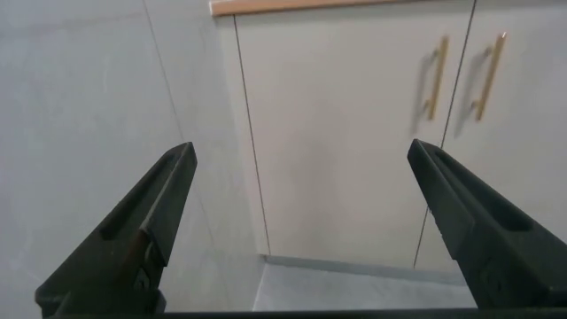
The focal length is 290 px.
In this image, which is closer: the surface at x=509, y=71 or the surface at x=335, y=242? The surface at x=509, y=71.
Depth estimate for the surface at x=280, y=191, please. Approximately 0.726 metres.
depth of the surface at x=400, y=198 Approximately 0.677 metres.
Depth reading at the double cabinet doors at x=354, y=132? Approximately 0.608 metres.
